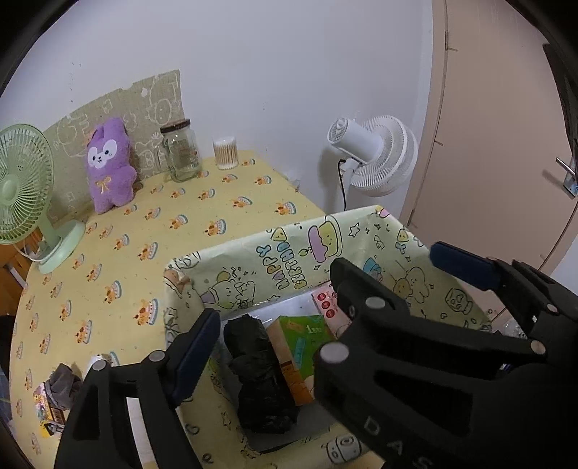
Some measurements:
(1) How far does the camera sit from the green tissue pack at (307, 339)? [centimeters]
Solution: approximately 16.4 cm
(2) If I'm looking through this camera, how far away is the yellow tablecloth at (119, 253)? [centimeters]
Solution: approximately 29.7 cm
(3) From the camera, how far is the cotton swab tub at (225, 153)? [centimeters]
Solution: approximately 47.6 cm
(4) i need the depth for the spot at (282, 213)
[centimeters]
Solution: approximately 35.8 cm
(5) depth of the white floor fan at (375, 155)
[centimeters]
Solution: approximately 60.5 cm
